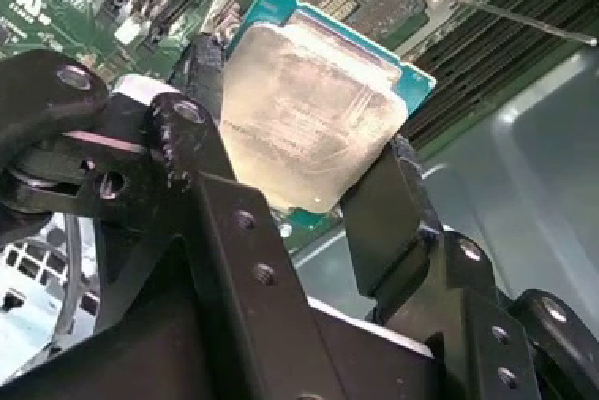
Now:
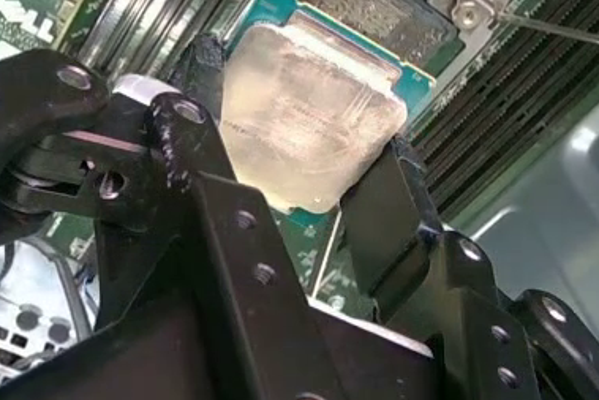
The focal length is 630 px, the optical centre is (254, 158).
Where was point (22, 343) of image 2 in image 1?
out of view
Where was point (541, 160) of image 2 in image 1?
[474, 128]
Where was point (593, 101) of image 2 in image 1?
[521, 85]
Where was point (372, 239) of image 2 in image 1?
on the gripper
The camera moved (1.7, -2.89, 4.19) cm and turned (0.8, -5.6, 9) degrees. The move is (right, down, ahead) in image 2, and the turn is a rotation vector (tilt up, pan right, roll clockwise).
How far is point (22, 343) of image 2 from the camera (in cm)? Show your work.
In image 1: out of view, so can't triangulate
Estimated depth ≈ 30.5 cm
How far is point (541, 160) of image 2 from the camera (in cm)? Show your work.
In image 1: (474, 128)
Lens distortion: small
Corrected for the turn = (474, 128) rotated by (-0.8, 5.6, -9) degrees = (538, 95)
Parallax in y = 95 - 160 = -65 px
Pixels from centre = 95 - 158 = -63 px
Depth = (focal length · move down - pixels from centre · move ahead) / parallax = (630 · (-2.89) - (-63) · 4.19) / (-65) = (-1820.7 - (-263.97)) / (-65) = -1556.73 / (-65) = 23.9 cm
